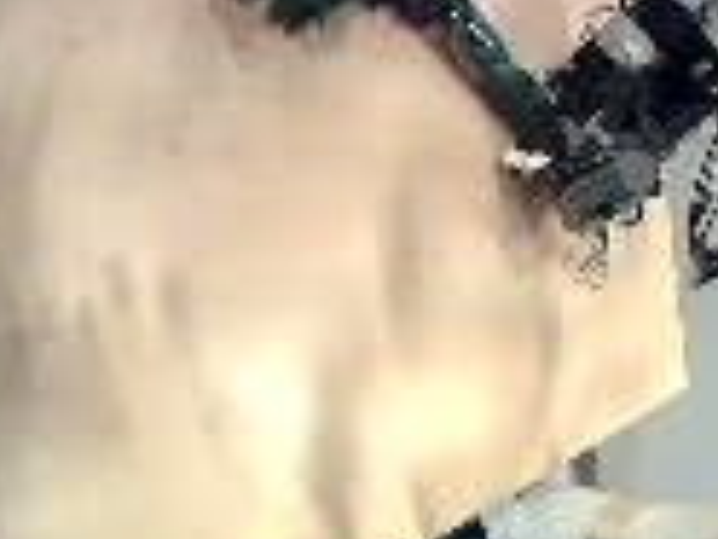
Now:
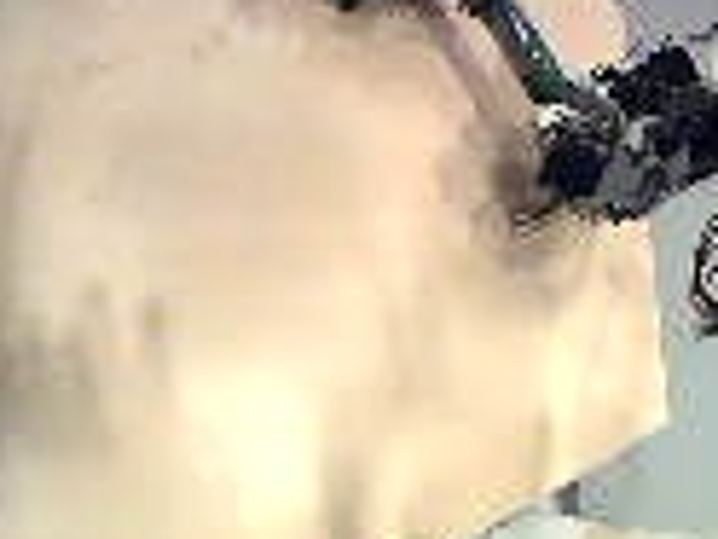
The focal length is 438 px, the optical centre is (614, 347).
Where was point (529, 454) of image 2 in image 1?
[537, 429]
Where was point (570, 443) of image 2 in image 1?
[579, 415]
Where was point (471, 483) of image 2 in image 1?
[479, 460]
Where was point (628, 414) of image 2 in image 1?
[638, 383]
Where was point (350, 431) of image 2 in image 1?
[351, 415]
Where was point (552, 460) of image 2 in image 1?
[562, 434]
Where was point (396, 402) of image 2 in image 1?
[397, 384]
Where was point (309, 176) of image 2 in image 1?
[297, 164]
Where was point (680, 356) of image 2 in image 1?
[693, 323]
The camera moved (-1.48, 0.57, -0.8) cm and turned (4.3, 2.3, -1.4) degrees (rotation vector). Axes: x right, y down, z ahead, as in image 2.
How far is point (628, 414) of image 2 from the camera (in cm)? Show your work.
In image 1: (638, 383)
Lens distortion: small
With the camera's turn undone = (638, 383) rotated by (-4.3, -2.3, 1.4) degrees = (619, 417)
Parallax in x = 619 - 628 = -9 px, too small to triangulate
Depth by eye ≈ 66.2 cm
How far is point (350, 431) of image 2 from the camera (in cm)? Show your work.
In image 1: (351, 415)
Lens distortion: too large to triangulate
Depth by eye ≈ 30.5 cm
